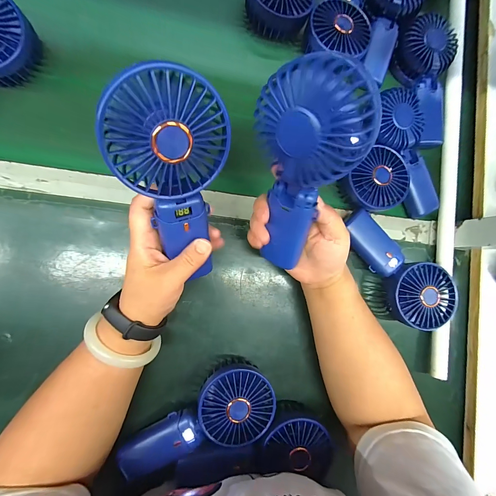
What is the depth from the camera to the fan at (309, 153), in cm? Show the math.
Edge pixels: (374, 80), (261, 254)
Actual size across the view ≈ 17.3 cm
Size in the image = √((374 - 261)² + (254 - 80)²) = 207 px
Focal length ≈ 270 px
Distance = focal length · actual size / size in the image = 270 · 17.3 / 207 = 22.6 cm
